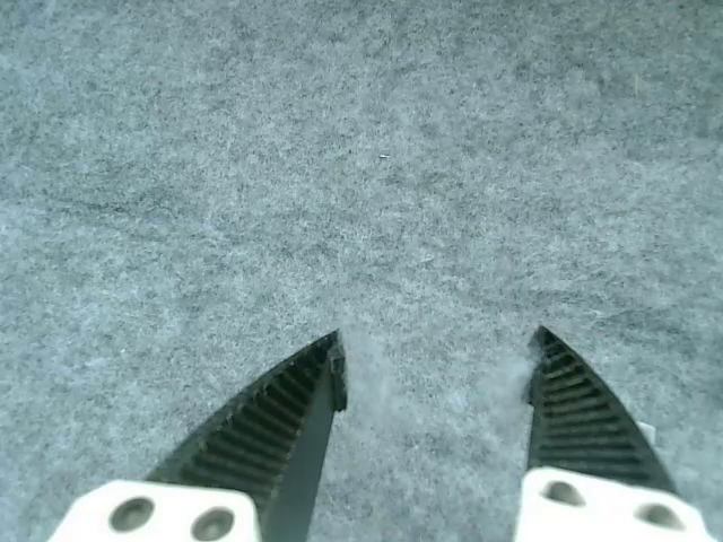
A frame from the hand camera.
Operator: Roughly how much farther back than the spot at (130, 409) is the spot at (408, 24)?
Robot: 0.043 m
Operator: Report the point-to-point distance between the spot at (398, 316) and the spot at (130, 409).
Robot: 0.090 m
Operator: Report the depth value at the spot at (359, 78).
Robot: 0.197 m
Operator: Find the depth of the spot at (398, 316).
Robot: 0.170 m
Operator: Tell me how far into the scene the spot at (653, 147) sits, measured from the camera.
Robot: 0.188 m
